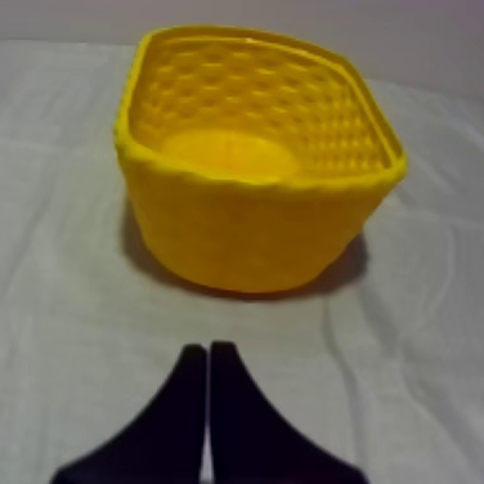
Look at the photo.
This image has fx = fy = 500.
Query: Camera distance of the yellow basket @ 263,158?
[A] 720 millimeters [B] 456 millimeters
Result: [B] 456 millimeters
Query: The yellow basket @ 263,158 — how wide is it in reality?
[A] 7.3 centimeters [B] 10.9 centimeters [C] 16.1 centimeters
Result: [C] 16.1 centimeters
